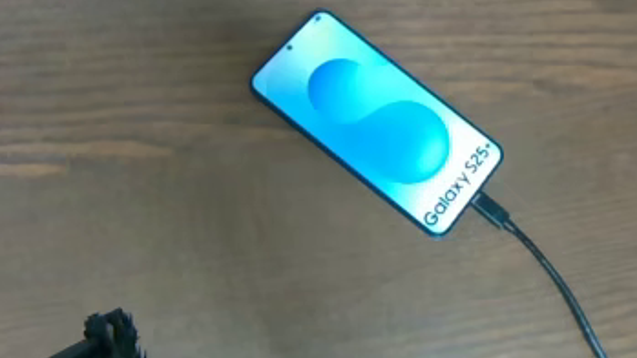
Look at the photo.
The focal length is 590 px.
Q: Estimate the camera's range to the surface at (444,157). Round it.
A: 37 centimetres.
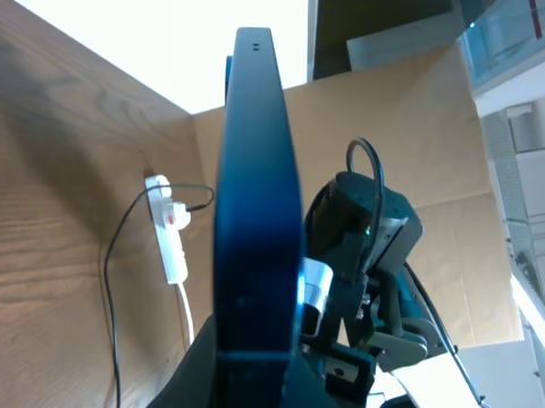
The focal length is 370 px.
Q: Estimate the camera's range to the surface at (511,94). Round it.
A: 284 centimetres.
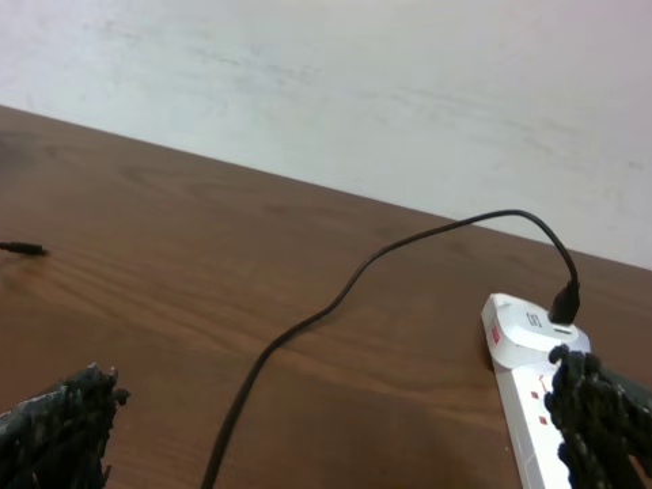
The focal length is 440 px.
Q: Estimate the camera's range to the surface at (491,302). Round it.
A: 38 centimetres.
